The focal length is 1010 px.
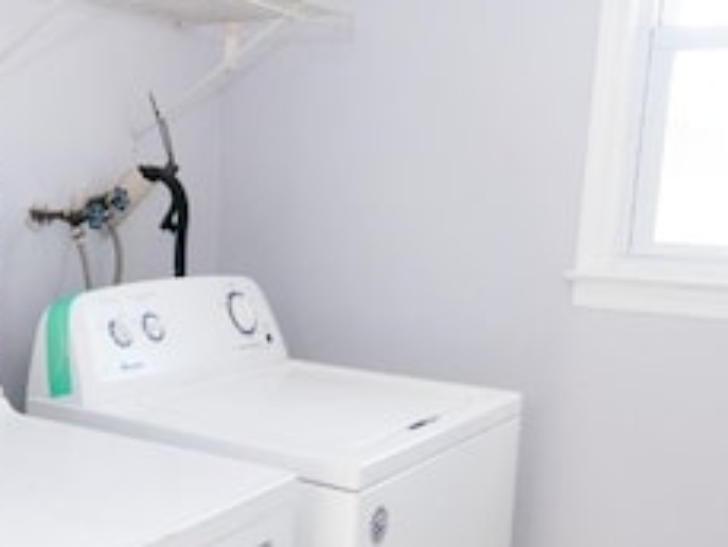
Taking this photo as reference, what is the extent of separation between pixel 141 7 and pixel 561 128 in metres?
1.00

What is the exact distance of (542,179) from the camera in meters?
2.40

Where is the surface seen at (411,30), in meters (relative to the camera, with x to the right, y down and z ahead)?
(0.10, -0.57, 2.51)

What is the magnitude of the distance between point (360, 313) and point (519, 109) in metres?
0.62

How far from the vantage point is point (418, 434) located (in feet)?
5.67

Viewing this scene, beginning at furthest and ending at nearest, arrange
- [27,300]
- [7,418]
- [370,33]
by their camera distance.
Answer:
[370,33] > [27,300] > [7,418]

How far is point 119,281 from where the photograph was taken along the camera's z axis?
236 cm

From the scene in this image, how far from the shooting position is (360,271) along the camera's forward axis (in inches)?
102

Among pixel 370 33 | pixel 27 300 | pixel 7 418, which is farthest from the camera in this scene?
pixel 370 33

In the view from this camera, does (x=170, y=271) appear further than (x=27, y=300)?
Yes

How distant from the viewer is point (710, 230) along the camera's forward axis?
7.75 ft

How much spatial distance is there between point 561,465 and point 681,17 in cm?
102

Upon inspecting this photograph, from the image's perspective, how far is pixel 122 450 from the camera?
1.47m

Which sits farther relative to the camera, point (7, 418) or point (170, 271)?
point (170, 271)

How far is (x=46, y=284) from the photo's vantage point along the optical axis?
215 centimetres

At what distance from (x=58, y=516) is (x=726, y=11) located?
1.83 metres

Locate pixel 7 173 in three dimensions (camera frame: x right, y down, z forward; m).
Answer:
(-0.73, -0.21, 2.00)

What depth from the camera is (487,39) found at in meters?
2.43

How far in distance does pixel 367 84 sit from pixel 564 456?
3.31 feet

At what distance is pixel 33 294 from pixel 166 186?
43 centimetres

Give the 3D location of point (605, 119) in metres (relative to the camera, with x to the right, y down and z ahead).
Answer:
(0.51, -0.33, 2.34)

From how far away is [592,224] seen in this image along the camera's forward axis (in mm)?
2357

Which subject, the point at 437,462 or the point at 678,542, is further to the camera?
the point at 678,542
